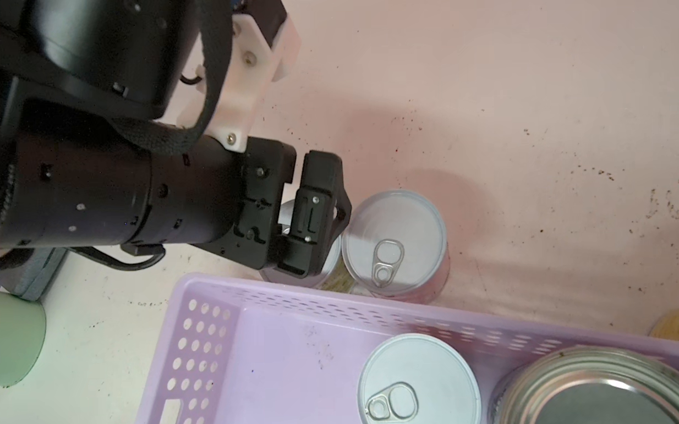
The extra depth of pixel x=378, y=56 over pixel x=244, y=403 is 11 centimeters.
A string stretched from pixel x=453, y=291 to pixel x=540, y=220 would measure 9 centimeters.
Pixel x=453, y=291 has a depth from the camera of 31 centimeters.
